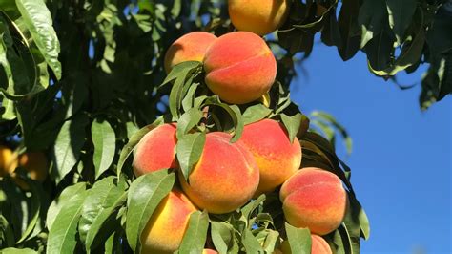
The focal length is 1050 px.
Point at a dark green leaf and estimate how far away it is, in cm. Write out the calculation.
Pixel: (69, 146)
Endpoints: (56, 182), (81, 114)
Size in pixels = sqrt((81 - 56)^2 + (182 - 114)^2) = 72 px
Physical size: about 8.9 cm
Depth = focal length * physical size / size in pixels = 1050 * 8.9 / 72 = 129.8 cm
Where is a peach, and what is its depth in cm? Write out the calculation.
Pixel: (222, 176)
Endpoints: (208, 211), (236, 141)
Size in pixels = sqrt((236 - 208)^2 + (211 - 141)^2) = 75 px
Physical size: about 7.3 cm
Depth = focal length * physical size / size in pixels = 1050 * 7.3 / 75 = 102.2 cm
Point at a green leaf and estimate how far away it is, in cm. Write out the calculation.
Pixel: (97, 205)
Endpoints: (80, 239), (113, 177)
Size in pixels = sqrt((113 - 80)^2 + (239 - 177)^2) = 70 px
Physical size: about 7.3 cm
Depth = focal length * physical size / size in pixels = 1050 * 7.3 / 70 = 109.5 cm
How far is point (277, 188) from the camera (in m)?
1.119
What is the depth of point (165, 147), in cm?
102.7
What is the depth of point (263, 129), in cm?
107.7
